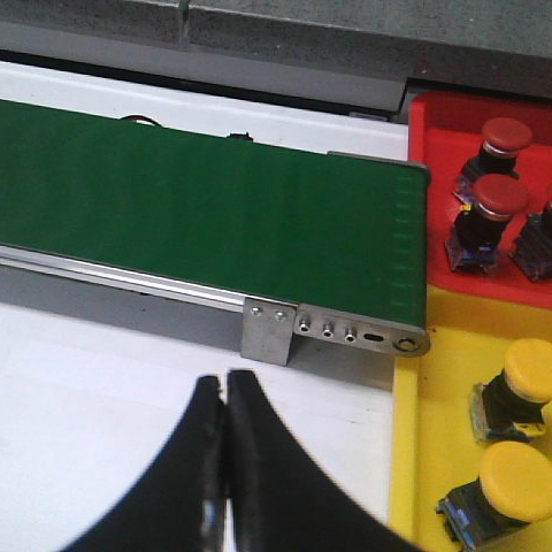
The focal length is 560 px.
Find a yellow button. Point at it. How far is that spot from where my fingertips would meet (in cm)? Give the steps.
Where the fingertips would meet: at (234, 418), depth ≈ 11.7 cm
Yellow button: at (519, 482), depth ≈ 27.0 cm
Forward = object depth - fingertip depth = 27.0 - 11.7 = 15.3 cm
Right of the fingertips ≈ 13.8 cm
Down from the fingertips ≈ 7.2 cm
Distance = √(forward² + right² + down²) = √(15.3² + 13.8² + 7.2²) = 21.8 cm
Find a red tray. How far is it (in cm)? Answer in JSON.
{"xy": [447, 120], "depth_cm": 56.4}
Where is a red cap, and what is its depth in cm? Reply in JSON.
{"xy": [504, 132], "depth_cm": 44.5}
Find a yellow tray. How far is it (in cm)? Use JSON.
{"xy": [437, 453], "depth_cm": 35.7}
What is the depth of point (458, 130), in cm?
56.8
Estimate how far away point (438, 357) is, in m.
0.40
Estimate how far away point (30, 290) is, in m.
0.44
